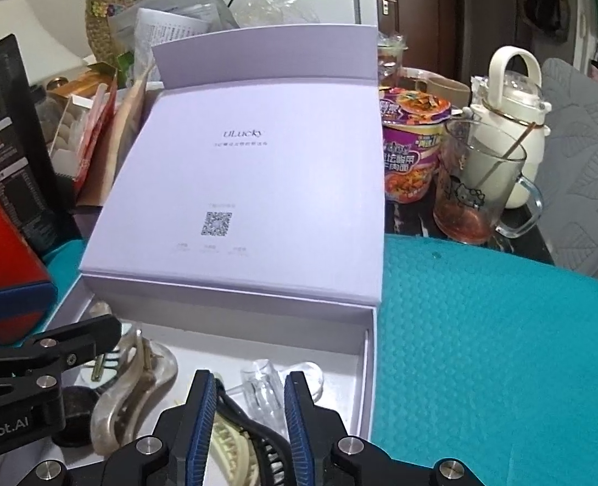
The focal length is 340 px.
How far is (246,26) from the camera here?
1.623 feet

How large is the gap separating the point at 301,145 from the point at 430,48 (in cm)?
369.6

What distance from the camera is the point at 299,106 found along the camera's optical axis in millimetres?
279

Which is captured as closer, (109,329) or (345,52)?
(109,329)

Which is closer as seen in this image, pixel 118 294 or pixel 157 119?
pixel 118 294

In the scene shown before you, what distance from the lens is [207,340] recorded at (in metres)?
0.238

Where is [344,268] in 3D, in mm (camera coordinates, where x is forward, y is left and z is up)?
(203, -27, -15)

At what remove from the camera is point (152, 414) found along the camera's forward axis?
0.192 meters

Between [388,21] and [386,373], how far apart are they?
3.731m

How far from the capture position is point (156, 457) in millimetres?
62

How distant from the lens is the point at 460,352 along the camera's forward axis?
221mm

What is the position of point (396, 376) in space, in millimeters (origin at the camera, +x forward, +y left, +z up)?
(213, -69, -89)

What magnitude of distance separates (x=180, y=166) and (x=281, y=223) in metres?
0.104

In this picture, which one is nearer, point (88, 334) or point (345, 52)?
point (88, 334)

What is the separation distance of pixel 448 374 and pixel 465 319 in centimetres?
5.0

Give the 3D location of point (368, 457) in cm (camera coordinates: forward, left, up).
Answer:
(6.7, -1.8, -5.0)

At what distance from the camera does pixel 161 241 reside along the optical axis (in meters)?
0.225

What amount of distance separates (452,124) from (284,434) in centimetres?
32.3

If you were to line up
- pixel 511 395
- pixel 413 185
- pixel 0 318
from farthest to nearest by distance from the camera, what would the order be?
pixel 413 185, pixel 511 395, pixel 0 318

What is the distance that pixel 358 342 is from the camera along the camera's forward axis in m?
0.216

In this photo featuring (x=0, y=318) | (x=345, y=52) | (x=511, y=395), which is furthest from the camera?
(x=345, y=52)

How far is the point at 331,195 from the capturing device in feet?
0.752

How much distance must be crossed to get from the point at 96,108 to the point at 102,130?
0.034 m
